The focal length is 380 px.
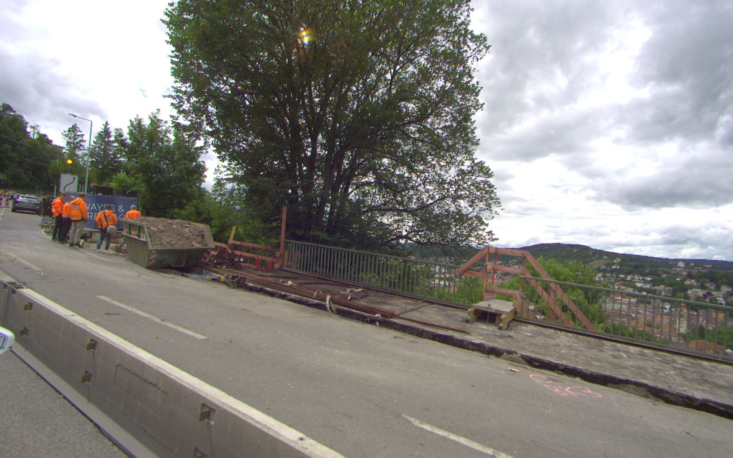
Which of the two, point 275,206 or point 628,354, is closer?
point 628,354

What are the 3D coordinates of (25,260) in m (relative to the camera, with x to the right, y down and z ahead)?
(-8.59, 0.51, 9.44)

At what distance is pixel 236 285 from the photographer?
9.89 metres

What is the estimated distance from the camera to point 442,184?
15963 millimetres

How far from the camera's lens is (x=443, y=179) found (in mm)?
15406

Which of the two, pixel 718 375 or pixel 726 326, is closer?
pixel 718 375

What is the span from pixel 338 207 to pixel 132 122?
20.3 meters

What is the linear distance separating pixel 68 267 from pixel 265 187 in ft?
22.7

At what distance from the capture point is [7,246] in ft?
37.5

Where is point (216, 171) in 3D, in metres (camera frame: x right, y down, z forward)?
(-8.40, -3.62, 20.87)

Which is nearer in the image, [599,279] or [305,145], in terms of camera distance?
[305,145]

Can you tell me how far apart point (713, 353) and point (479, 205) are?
969 centimetres

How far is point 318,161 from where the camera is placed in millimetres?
17397

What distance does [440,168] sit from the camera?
19029mm

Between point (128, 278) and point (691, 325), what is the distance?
12.2 metres

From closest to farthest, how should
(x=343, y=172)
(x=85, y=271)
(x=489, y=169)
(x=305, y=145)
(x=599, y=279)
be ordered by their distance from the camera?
(x=85, y=271) → (x=305, y=145) → (x=489, y=169) → (x=343, y=172) → (x=599, y=279)

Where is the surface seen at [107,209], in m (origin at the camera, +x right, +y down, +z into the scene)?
(-14.70, -1.63, 21.26)

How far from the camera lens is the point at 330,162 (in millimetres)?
14797

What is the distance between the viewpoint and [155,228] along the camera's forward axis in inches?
438

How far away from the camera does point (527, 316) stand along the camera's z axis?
8957 mm

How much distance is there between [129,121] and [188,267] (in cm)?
2018

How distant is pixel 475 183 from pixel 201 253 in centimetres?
1136

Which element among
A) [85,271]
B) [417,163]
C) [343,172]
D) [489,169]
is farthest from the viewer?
[417,163]
